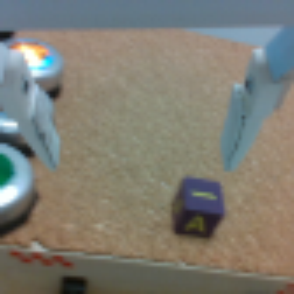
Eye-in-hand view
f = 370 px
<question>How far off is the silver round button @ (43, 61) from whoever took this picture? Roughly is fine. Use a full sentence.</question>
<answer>The camera sees the silver round button @ (43, 61) at a depth of 15 inches.</answer>
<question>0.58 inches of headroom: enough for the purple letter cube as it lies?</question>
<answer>no</answer>
